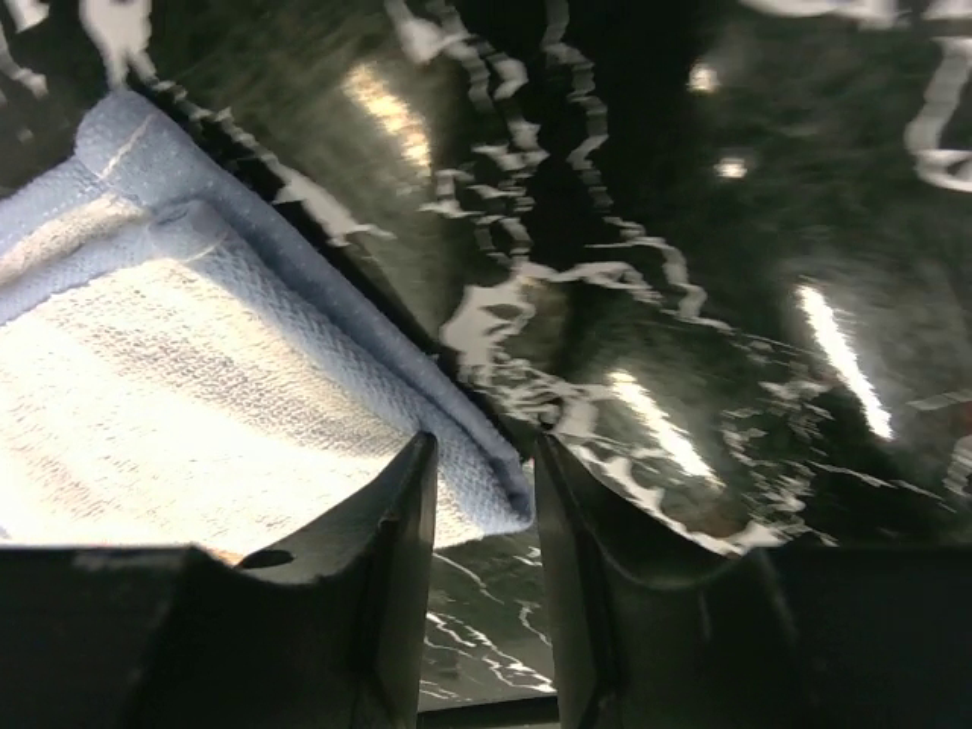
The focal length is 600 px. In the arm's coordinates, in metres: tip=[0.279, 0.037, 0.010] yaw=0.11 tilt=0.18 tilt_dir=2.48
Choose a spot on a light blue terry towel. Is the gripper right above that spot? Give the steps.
Light blue terry towel: pixel (204, 388)
Going straight down, the gripper lands at: (485, 448)
Error right in the picture ≈ -0.064 m
Error up in the picture ≈ 0.020 m
Picture right, in the arm's axes = (cos(yaw), sin(yaw)) = (cos(0.11), sin(0.11)) = (0.994, 0.110)
Picture up, in the arm's axes = (-sin(yaw), cos(yaw)) = (-0.110, 0.994)
Move = error right · picture right + error up · picture up = -0.064 · (0.994, 0.110) + 0.020 · (-0.110, 0.994) = (-0.066, 0.013) m
Target = tip + move = (0.279, 0.037) + (-0.066, 0.013) = (0.213, 0.050) m
Distance to move = √((-0.066)² + 0.013²) = 0.067 m
Lined up (within 0.02 m)? 0.067 ≥ 0.02, so no
